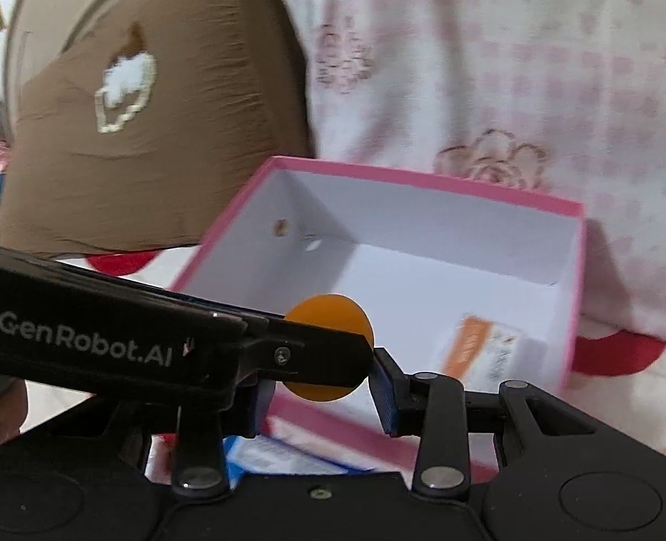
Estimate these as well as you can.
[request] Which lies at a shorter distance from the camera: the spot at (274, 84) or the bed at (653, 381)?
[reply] the bed at (653, 381)
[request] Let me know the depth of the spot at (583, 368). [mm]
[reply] approx. 288 mm
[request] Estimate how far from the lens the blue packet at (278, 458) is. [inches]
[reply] approx. 11.2 in
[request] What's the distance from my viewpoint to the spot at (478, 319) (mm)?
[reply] approx. 307 mm
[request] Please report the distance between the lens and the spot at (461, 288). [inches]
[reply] approx. 14.5 in
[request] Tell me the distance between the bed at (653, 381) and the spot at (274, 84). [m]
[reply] approx. 0.459 m
